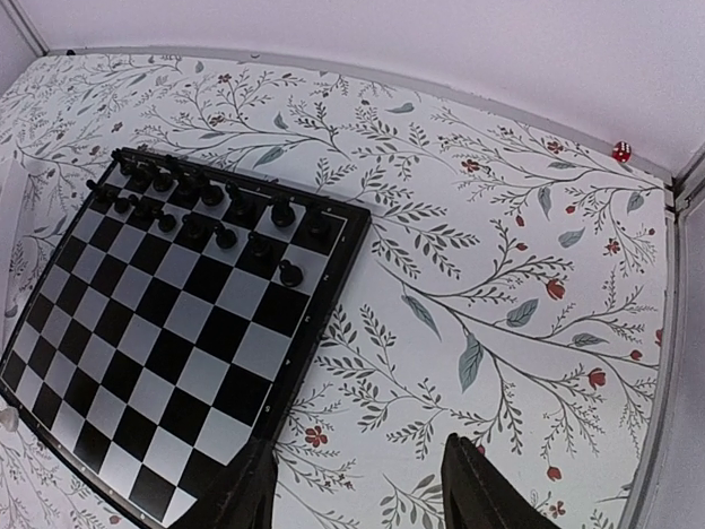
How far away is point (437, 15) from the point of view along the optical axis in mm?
309

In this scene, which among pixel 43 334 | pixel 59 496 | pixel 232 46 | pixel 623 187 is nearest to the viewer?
pixel 59 496

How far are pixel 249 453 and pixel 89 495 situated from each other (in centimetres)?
26.5

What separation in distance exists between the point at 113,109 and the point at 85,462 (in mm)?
418

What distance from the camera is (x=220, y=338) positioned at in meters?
0.251

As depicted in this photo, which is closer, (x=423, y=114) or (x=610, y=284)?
(x=610, y=284)

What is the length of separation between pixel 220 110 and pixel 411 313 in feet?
0.958

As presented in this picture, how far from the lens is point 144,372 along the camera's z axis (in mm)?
244

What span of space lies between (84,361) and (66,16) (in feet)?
2.206

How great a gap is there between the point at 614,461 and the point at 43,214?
0.593 m

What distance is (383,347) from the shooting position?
25.6cm

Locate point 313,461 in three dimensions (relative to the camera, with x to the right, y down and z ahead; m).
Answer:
(-0.025, 0.128, 0.227)

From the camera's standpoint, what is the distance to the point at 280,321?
9.97 inches

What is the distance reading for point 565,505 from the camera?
19.6cm

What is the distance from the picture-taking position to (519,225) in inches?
11.30

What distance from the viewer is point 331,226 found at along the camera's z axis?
280mm

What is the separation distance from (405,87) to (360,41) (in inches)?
2.97

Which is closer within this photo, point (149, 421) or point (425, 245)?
point (149, 421)

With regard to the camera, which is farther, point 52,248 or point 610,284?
point 52,248

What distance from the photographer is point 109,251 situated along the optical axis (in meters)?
0.291

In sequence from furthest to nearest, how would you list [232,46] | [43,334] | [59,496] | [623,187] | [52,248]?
[232,46], [52,248], [623,187], [43,334], [59,496]

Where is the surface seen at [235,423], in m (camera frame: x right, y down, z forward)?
(-0.075, 0.102, 0.226)

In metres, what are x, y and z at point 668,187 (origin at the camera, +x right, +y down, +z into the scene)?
(0.337, -0.081, 0.309)
